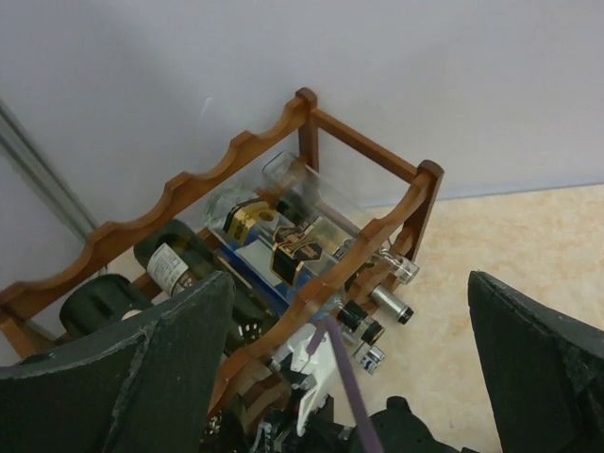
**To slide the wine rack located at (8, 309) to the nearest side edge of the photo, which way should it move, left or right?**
left

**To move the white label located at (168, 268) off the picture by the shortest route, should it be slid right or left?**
left

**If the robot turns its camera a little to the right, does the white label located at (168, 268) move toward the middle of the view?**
no

